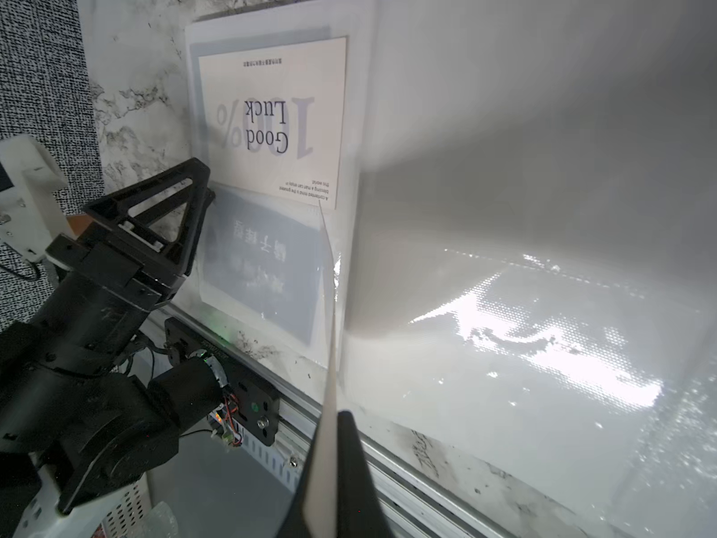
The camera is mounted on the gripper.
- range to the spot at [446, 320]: 18.4 cm
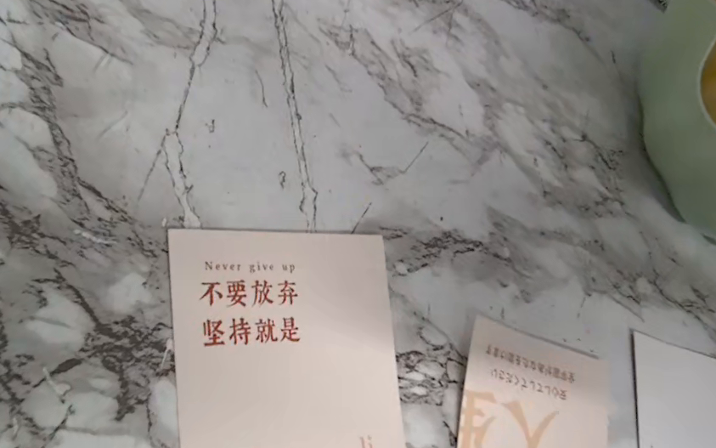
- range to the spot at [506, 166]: 30.9 cm
